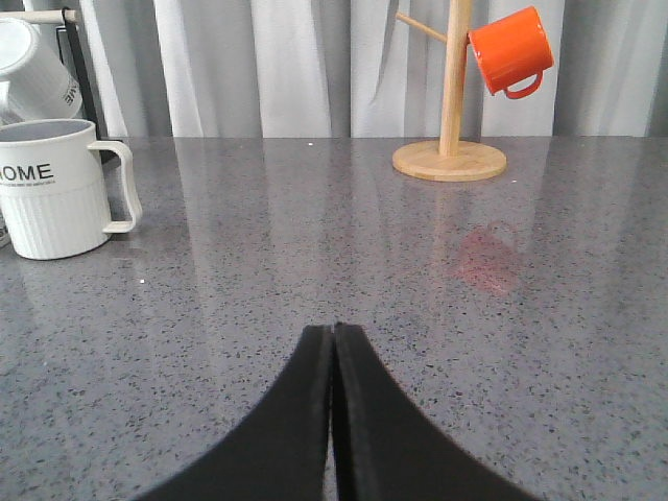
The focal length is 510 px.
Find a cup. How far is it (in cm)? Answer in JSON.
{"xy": [54, 203], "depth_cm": 39.6}
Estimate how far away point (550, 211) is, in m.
0.483
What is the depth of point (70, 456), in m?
0.241
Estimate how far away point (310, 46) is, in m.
0.699
